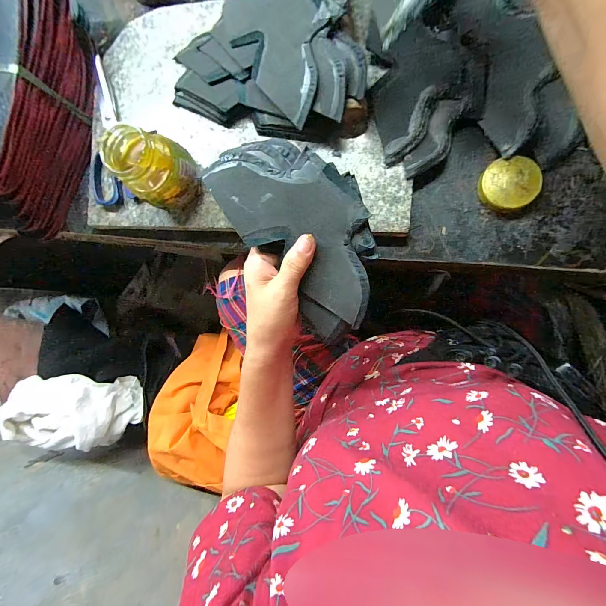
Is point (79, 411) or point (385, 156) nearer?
point (385, 156)

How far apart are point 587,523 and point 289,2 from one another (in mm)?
472

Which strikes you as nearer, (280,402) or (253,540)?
(253,540)

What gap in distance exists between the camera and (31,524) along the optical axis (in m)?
0.50

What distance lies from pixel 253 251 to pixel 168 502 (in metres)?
0.57

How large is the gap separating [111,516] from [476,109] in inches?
32.21

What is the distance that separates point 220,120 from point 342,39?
0.503ft

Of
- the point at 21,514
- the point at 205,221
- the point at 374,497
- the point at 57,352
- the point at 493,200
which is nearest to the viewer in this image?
the point at 374,497

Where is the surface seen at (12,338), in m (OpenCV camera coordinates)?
(-0.696, 0.085, 0.714)

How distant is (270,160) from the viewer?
0.25 m

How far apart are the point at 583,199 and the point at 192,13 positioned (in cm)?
48.9

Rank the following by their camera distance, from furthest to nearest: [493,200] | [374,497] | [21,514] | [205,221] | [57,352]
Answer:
1. [57,352]
2. [21,514]
3. [205,221]
4. [493,200]
5. [374,497]

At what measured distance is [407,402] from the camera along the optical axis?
0.29 meters

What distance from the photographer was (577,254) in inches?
11.94

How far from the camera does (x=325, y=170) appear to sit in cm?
24.5

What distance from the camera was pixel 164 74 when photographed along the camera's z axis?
37.2 cm

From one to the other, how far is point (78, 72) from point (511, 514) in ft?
2.04

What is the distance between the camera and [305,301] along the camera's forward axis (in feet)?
0.91

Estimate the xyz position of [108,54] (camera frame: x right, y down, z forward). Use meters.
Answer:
(-0.253, -0.324, 0.388)

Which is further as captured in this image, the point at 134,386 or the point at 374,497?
the point at 134,386

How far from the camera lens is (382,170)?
323 mm

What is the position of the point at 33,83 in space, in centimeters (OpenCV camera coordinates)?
(-30.1, -24.6, 33.3)

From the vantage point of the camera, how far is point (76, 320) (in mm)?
656
